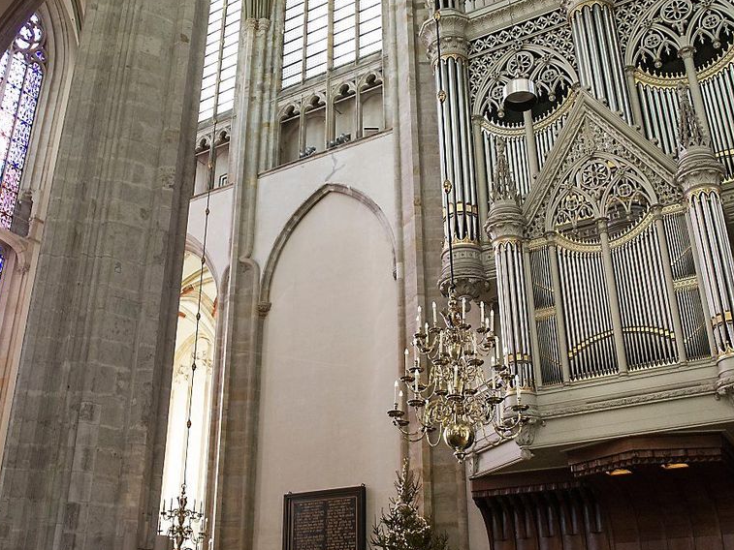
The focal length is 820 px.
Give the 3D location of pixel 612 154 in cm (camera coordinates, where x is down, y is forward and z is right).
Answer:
(-146, 1004, 296)

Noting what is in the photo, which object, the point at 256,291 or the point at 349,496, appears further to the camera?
the point at 256,291

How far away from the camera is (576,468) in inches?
358

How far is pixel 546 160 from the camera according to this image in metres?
10.5

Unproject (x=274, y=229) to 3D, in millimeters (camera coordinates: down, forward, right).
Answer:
(-843, 14937, -1688)

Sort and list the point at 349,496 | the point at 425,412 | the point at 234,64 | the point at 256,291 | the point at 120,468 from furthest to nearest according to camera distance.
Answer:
the point at 234,64, the point at 256,291, the point at 349,496, the point at 425,412, the point at 120,468

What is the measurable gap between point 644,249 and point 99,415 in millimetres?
6082

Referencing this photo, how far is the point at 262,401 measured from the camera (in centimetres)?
1382

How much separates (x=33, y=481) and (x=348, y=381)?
721cm

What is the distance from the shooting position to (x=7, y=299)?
16.2 meters

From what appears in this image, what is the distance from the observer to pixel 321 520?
1240 cm

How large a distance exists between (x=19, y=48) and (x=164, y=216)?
12308mm

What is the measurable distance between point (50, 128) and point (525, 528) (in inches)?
524

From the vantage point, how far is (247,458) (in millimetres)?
13266

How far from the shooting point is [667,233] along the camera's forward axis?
9251mm

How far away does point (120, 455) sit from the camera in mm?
6624

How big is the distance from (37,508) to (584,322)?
593 cm

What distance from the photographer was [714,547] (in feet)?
29.1

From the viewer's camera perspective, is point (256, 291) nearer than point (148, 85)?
No

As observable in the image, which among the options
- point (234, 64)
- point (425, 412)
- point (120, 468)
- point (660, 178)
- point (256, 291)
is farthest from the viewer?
point (234, 64)

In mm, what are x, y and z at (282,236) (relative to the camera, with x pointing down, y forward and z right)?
(-695, 14805, -1532)

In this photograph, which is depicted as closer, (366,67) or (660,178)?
(660,178)

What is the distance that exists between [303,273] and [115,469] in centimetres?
805
